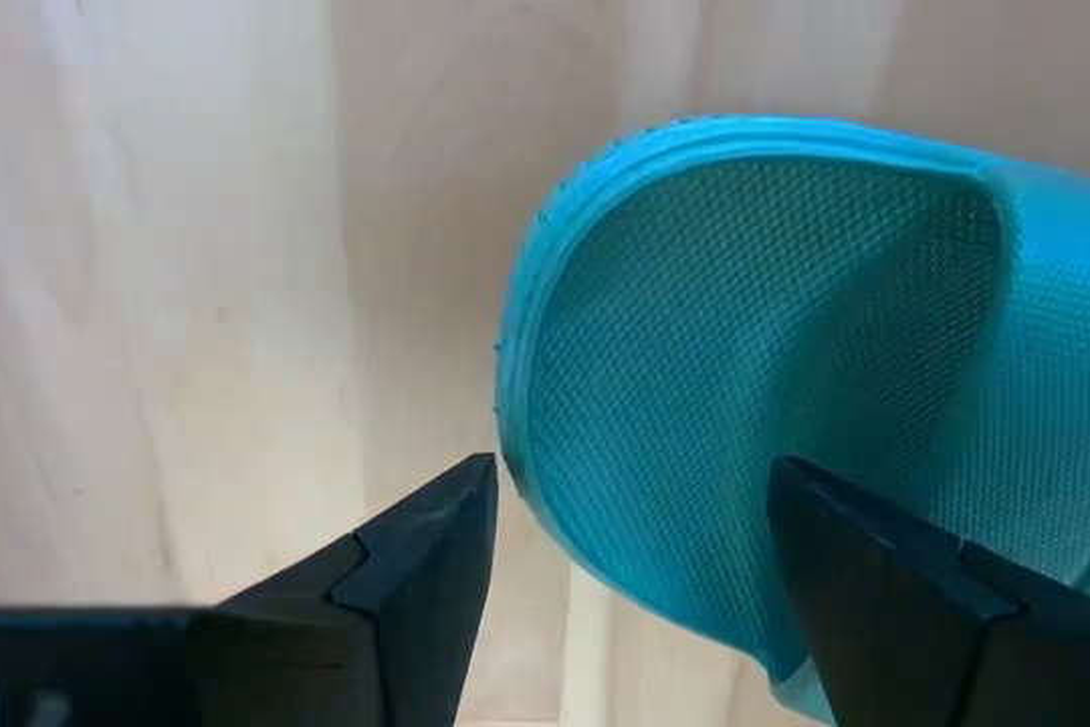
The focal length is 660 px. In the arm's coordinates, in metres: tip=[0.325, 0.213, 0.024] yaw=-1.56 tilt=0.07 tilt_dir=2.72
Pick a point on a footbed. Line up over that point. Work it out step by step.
Footbed: pixel (735, 404)
Going straight down, the gripper lands at: (638, 473)
Offset right in the image ≈ 0.015 m
Offset up in the image ≈ 0.013 m
Image right, in the arm's axes = (cos(yaw), sin(yaw)) = (cos(-1.56), sin(-1.56)) = (0.011, -1.000)
Image up, in the arm's axes = (-sin(yaw), cos(yaw)) = (1.000, 0.011)
Move = offset right * image right + offset up * image up = 0.015 * (0.011, -1.000) + 0.013 * (1.000, 0.011) = (0.013, -0.015) m
Goal = tip + move = (0.325, 0.213) + (0.013, -0.015) = (0.338, 0.198) m
Distance to move = sqrt(0.013^2 + (-0.015)^2) = 0.01985 m
Already lined up (within 0.02 m)? 0.01985 < 0.02, so yes
